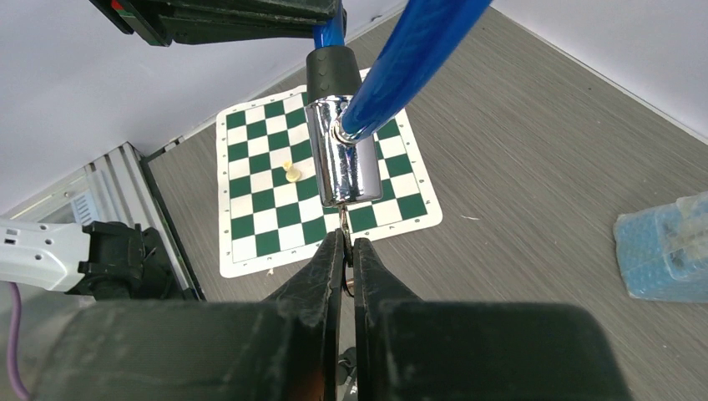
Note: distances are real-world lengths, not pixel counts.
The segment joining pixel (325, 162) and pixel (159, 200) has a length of 58.9 cm.
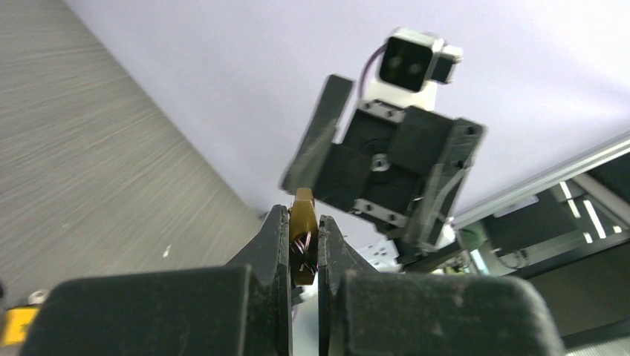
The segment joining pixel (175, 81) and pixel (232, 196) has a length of 31.7 cm.
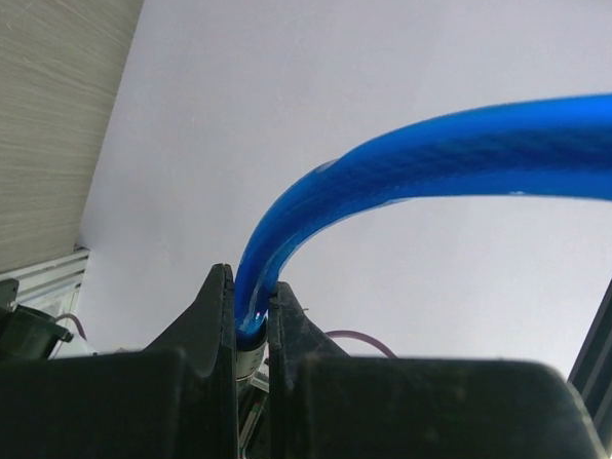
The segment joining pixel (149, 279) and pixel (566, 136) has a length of 84.8 cm.
